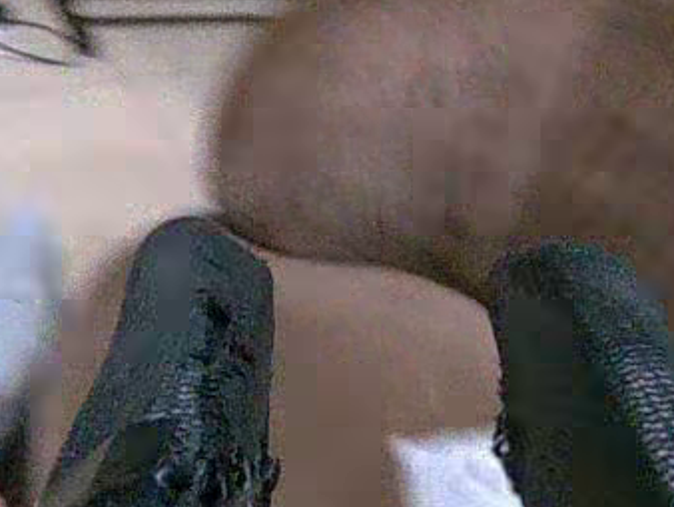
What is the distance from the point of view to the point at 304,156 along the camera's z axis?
0.777 meters

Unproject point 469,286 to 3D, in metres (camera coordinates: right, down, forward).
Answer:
(0.140, 0.034, 0.866)

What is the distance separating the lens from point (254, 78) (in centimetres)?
76.6

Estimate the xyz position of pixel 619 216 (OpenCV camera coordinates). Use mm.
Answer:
(263, -35, 761)

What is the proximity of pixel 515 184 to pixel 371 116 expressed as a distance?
159 millimetres

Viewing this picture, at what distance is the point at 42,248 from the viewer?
80.6cm

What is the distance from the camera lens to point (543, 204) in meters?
0.797

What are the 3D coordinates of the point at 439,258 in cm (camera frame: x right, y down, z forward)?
(10.8, 0.5, 86.3)

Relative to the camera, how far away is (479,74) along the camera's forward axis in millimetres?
777

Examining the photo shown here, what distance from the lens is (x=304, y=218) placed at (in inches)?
31.99

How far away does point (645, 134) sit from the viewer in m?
0.751

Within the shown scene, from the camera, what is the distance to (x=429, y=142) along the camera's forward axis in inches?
31.35

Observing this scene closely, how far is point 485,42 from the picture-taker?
2.531 feet
